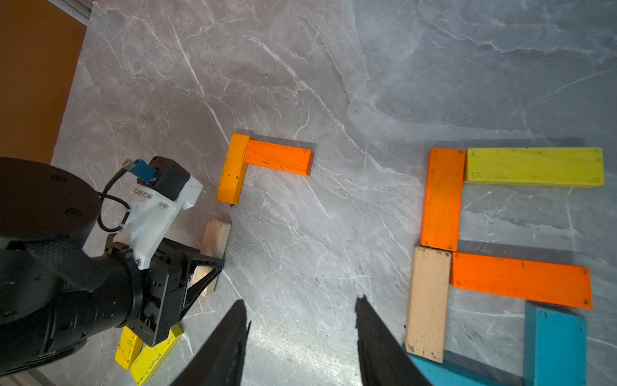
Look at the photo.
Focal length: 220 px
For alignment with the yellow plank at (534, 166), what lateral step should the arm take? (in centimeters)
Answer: 20.0 cm right
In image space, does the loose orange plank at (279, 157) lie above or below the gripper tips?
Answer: above
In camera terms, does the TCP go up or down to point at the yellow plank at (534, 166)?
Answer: up
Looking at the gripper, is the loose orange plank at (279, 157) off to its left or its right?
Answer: left
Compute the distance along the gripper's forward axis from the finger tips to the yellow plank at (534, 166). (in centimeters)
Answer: ~11.4 cm
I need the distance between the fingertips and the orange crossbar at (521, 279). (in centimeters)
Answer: ~20.0 cm
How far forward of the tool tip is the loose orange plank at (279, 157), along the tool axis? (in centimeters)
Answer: ~19.8 cm
